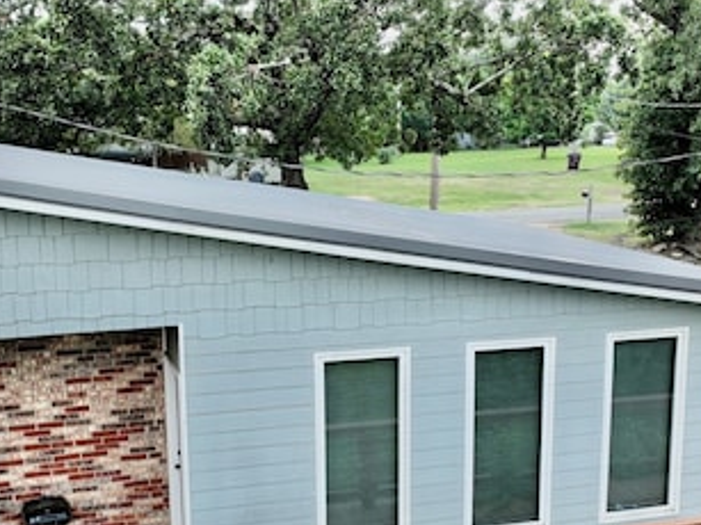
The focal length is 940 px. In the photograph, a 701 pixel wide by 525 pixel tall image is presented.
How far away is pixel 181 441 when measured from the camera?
6.60 metres

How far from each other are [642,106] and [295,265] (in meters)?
21.7

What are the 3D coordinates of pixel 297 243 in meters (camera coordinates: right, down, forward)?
(-0.35, -0.13, 6.30)

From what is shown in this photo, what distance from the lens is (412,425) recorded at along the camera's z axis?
6928 millimetres

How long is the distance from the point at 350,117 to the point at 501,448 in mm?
14395

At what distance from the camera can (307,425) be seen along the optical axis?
6.66 metres

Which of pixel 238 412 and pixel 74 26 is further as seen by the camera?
pixel 74 26

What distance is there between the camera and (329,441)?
6780 millimetres

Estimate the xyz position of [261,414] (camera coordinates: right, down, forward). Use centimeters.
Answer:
(-63, 107, 656)

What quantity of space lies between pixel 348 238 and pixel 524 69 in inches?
621

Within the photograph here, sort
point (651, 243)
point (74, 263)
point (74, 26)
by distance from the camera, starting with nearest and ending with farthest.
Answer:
point (74, 263) → point (74, 26) → point (651, 243)

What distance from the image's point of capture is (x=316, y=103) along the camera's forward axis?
755 inches

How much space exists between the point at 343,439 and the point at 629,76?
19.1 m

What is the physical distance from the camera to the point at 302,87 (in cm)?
1868

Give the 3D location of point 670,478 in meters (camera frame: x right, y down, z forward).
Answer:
(2.59, 1.75, 7.64)

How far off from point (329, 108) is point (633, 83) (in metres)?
10.3

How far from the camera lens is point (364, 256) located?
6.50 meters

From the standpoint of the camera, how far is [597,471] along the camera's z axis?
741cm

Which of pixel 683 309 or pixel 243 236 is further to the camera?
pixel 683 309

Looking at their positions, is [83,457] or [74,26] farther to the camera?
[74,26]

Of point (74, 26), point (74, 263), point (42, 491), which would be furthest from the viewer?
point (74, 26)

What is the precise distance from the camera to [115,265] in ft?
20.0

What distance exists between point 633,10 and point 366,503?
22788 mm
